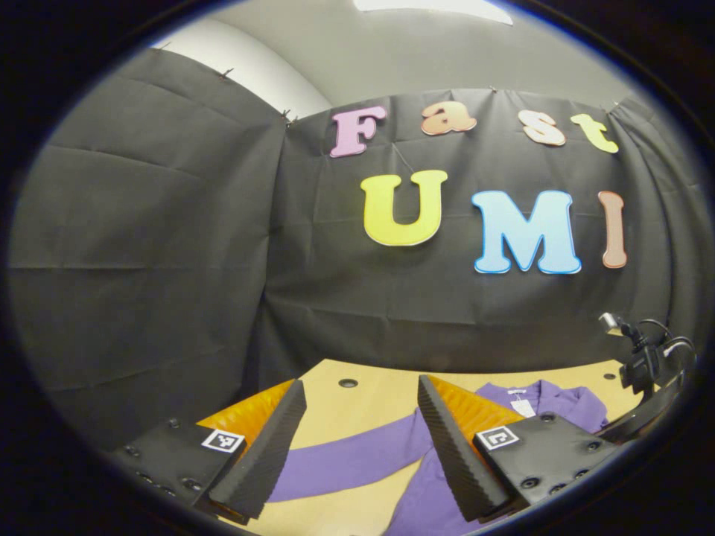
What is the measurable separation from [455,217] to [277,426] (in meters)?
0.869

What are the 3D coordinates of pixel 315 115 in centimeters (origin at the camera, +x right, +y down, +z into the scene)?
(-29.3, -119.4, 130.9)

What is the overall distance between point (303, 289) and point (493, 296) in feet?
2.535

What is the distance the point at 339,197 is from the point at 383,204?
0.240 meters

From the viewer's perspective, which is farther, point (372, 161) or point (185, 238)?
point (372, 161)

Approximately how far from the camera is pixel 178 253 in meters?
0.760

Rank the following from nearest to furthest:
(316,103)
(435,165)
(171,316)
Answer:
(171,316) → (435,165) → (316,103)

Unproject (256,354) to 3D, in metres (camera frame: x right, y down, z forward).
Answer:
(-0.518, 0.501, 1.066)

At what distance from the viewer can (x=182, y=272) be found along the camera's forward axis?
77.2cm

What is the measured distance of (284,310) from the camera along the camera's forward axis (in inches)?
42.06

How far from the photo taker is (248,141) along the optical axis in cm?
111.2

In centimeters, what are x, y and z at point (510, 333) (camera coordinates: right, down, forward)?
(50.0, 24.3, 63.5)

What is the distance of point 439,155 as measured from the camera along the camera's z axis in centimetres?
89.4

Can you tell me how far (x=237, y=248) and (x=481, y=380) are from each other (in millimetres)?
1179

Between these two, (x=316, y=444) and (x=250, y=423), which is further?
(x=316, y=444)

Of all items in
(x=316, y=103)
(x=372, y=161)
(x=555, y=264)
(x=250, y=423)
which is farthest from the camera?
(x=316, y=103)

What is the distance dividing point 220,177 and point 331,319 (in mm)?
942

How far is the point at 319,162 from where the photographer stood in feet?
3.907

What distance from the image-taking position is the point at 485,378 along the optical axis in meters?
0.570

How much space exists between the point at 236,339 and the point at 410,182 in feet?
3.658

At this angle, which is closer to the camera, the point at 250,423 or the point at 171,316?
the point at 250,423

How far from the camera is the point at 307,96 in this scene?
7.924ft

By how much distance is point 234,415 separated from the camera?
0.086 metres
